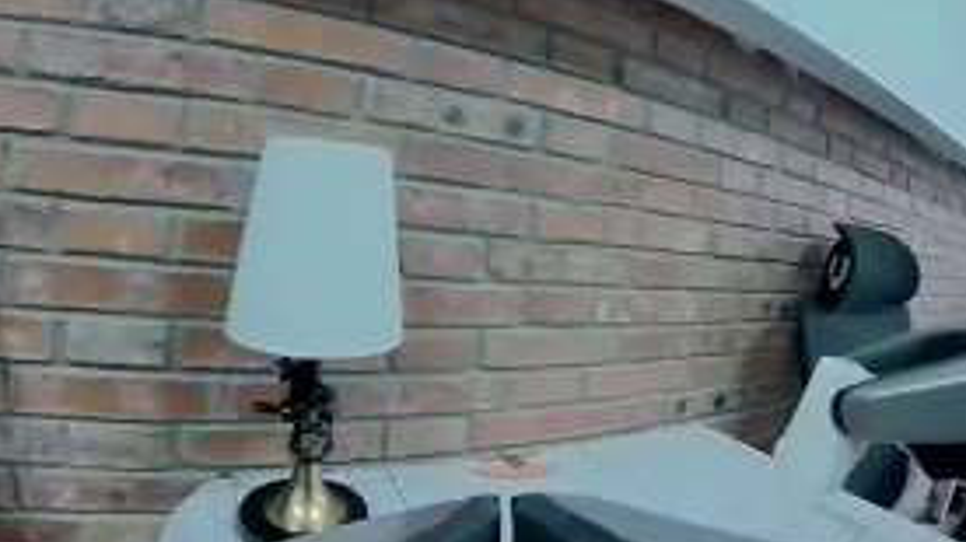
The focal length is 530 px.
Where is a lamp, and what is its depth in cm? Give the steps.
Location: (316, 277)
Edges: (232, 340), (397, 340)
Span in pixels = 397 − 232 = 165 px
Actual span ≈ 13.8 cm
Depth = focal length × actual span ÷ span in pixels = 530 × 13.8 ÷ 165 = 44.3 cm
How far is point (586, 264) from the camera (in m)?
0.76
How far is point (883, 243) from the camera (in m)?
0.96
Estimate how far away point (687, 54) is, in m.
0.81
